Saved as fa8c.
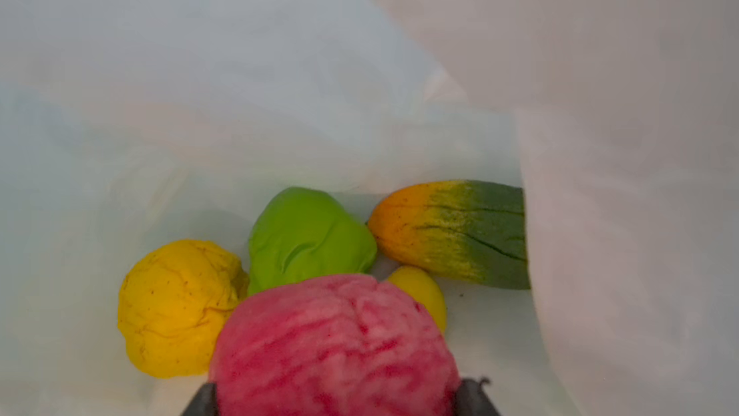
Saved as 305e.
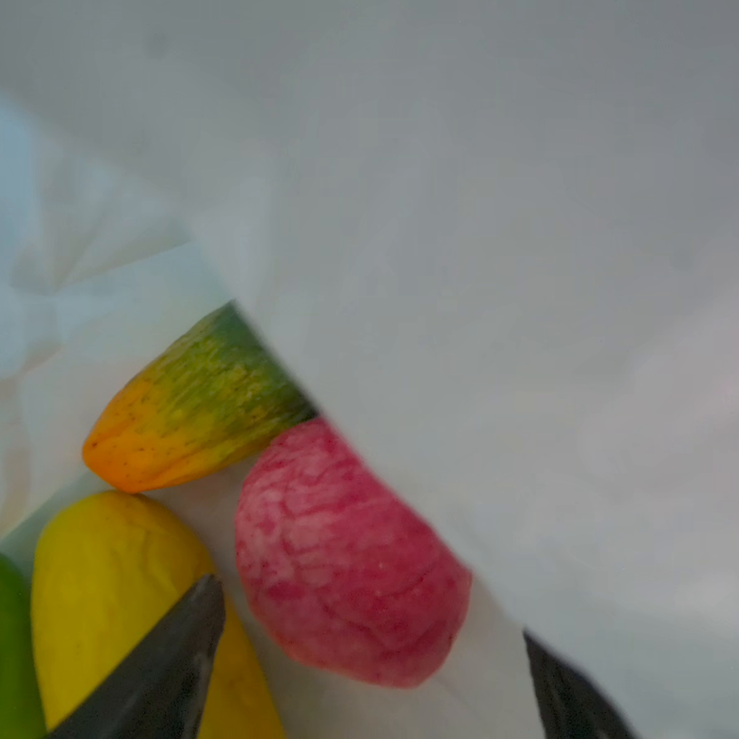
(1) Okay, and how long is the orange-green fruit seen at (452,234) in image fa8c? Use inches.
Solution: ~3.3in
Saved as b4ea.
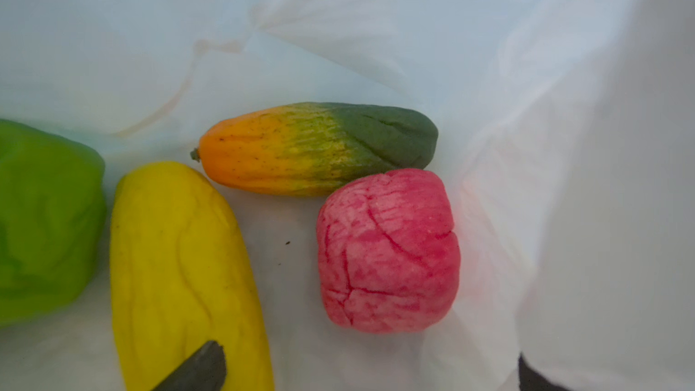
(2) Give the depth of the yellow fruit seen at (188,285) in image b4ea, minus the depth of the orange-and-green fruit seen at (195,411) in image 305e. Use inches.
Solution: -1.0in
